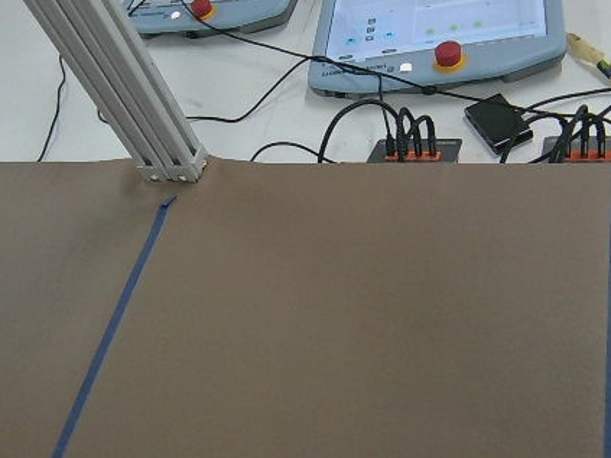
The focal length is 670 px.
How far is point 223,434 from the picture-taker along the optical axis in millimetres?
489

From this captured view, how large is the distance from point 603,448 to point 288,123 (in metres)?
0.54

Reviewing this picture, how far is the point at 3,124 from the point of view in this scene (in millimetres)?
1008

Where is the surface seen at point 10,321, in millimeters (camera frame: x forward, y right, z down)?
(618, -275, 86)

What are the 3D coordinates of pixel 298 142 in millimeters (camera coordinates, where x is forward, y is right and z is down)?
(806, -9, -104)

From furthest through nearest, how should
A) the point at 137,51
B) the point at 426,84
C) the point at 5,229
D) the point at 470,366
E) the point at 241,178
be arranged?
1. the point at 426,84
2. the point at 5,229
3. the point at 241,178
4. the point at 137,51
5. the point at 470,366

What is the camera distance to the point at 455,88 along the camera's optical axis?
0.77 metres

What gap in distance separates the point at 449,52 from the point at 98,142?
48.1 cm

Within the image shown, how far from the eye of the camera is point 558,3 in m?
0.77

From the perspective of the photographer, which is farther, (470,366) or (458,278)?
(458,278)

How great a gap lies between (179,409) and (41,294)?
0.21 meters

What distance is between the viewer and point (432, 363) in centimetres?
47.8

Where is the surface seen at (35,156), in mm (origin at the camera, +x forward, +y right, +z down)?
(939, -380, -101)

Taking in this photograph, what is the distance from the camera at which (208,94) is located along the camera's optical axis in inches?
35.91

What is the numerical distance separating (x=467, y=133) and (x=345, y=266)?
10.64 inches

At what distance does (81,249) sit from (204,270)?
14.3cm

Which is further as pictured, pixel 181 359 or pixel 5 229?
pixel 5 229

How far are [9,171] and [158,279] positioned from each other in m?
0.28

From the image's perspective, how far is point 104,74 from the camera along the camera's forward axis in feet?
1.83

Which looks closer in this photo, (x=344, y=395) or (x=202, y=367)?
(x=344, y=395)

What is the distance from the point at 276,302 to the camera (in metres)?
0.55

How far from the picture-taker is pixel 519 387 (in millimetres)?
450

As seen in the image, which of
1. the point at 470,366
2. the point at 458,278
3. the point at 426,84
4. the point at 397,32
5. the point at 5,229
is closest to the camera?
the point at 470,366
